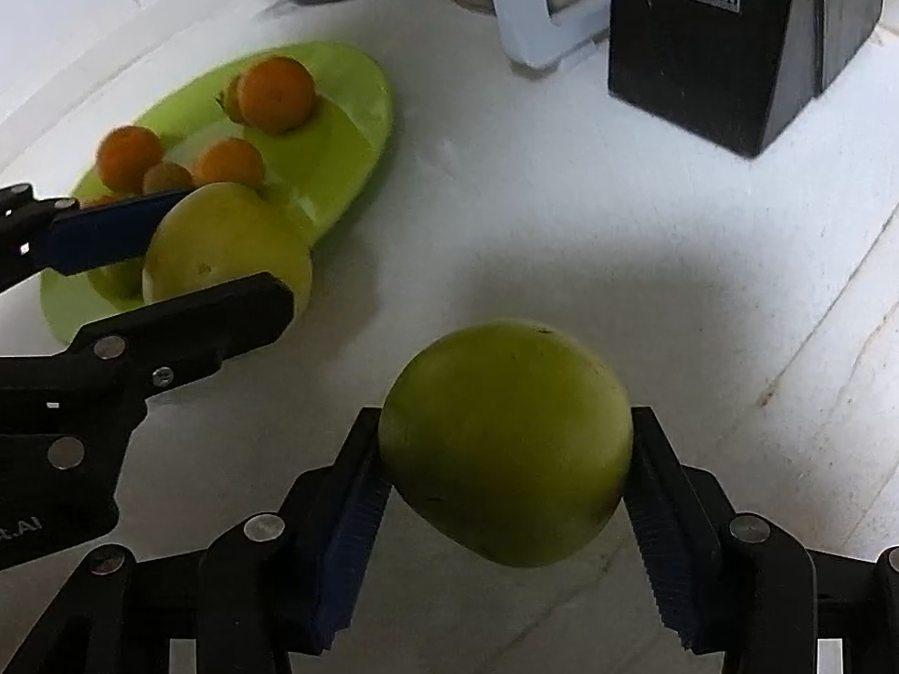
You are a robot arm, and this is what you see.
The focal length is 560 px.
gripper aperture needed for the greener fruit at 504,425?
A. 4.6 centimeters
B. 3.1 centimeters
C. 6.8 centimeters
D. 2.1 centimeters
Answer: A
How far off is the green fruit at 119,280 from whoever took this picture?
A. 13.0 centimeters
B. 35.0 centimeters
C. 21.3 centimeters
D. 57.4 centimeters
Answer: C
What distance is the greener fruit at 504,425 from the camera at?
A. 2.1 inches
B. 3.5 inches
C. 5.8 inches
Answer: B
